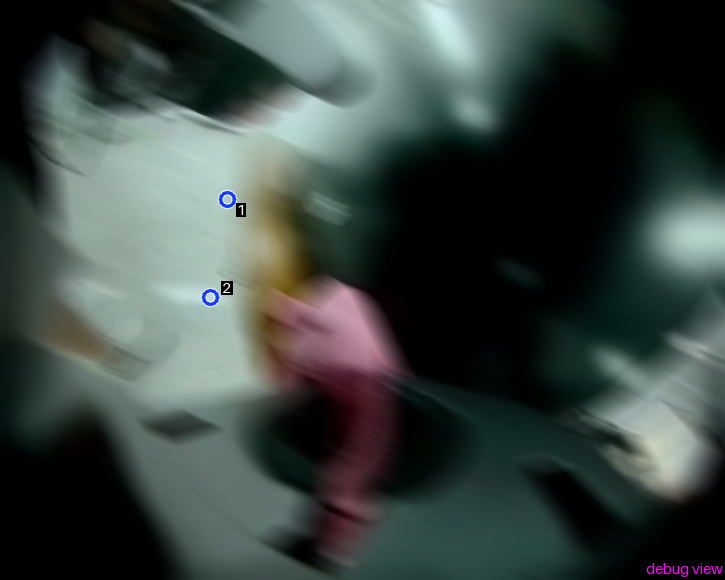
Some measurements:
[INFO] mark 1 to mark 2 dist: 0.941 m
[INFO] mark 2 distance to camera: 0.757 m
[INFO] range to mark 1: 1.146 m
